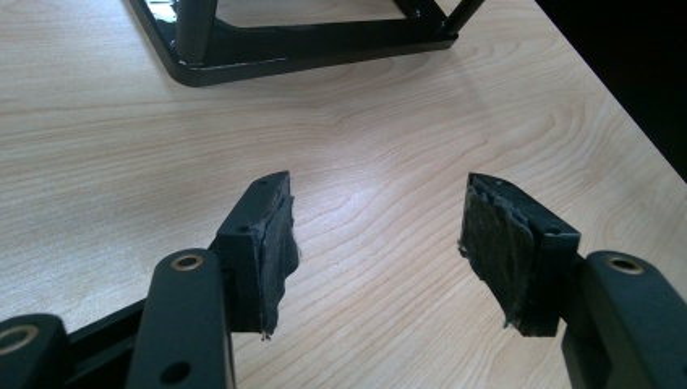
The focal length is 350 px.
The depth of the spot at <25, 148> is 6 inches.
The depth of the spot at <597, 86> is 19 inches.
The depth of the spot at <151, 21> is 7 inches.
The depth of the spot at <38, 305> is 5 inches.
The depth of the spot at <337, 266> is 7 inches.
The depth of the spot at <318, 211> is 7 inches.
